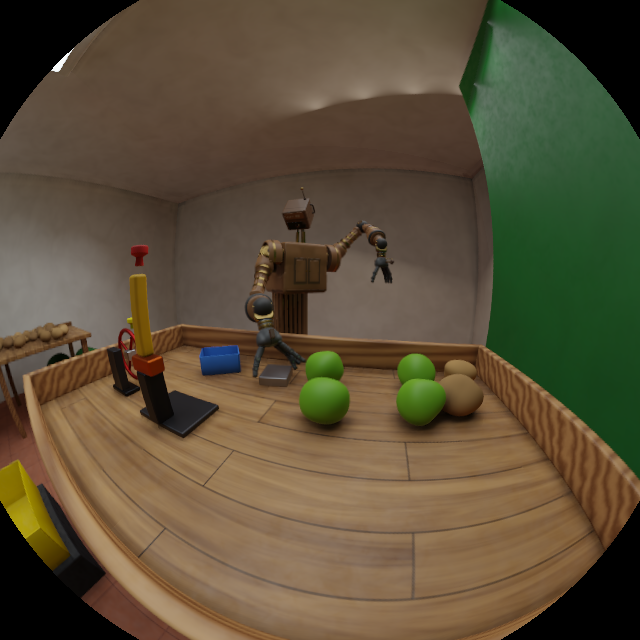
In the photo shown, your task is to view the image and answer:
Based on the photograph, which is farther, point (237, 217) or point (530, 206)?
point (237, 217)

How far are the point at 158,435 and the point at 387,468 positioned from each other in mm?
536

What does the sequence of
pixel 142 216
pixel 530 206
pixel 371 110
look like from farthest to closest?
pixel 142 216, pixel 371 110, pixel 530 206

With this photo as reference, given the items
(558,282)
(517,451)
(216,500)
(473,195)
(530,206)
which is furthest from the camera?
(473,195)

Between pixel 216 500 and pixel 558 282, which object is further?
pixel 558 282

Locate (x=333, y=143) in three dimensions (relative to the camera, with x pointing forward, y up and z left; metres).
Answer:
(2.297, 2.355, -0.180)

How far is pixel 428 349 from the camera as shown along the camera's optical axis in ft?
2.650

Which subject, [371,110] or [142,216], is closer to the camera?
[371,110]

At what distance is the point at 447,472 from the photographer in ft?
1.048

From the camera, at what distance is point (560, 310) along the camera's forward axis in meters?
0.499

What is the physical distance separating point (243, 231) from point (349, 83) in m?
3.038

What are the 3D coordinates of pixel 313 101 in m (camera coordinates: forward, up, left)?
(1.453, 2.199, 0.065)

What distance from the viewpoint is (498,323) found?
3.357ft

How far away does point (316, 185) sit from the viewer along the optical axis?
10.552 feet

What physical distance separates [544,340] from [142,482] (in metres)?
1.375

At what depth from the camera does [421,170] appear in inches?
108.51

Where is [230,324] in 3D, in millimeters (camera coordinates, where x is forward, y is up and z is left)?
(4047, -87, 1731)

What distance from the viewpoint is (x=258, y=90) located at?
1.215 m

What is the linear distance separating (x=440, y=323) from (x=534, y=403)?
3.126 metres

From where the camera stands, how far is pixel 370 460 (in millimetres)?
389

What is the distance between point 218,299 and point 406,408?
13.822 ft

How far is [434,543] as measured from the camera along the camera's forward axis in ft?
0.574

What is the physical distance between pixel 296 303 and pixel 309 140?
7.624 ft
